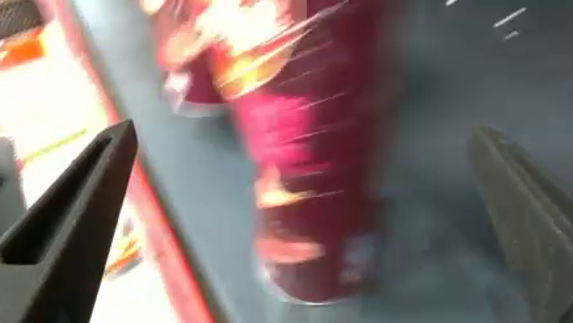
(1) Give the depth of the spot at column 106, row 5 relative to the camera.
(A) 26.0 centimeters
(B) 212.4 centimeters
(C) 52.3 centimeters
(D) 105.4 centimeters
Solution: C
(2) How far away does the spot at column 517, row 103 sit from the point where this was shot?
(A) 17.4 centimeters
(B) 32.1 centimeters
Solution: B
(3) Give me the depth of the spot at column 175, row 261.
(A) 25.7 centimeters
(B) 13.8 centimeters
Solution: A
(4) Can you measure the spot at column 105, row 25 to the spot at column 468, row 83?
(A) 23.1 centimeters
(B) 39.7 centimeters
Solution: B
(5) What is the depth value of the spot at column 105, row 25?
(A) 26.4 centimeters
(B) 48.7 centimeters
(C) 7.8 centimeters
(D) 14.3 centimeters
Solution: B
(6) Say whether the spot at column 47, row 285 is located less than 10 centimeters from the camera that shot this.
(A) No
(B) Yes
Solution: B
